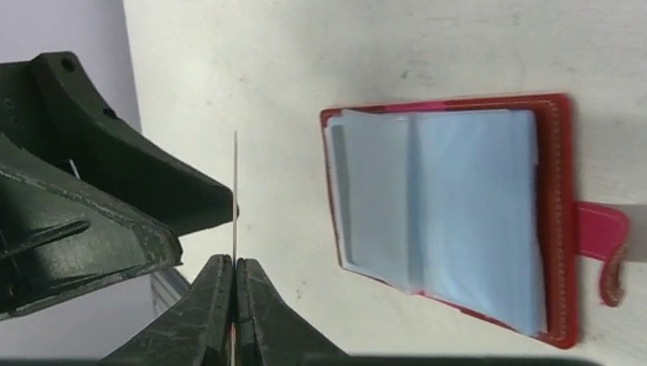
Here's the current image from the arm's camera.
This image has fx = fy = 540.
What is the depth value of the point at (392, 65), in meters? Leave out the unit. 0.288
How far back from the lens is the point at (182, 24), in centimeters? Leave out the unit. 49.7
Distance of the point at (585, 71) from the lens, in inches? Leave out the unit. 8.3
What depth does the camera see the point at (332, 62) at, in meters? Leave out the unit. 0.328
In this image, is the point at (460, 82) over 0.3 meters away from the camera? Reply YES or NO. NO
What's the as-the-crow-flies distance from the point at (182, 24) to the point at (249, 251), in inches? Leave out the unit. 8.7
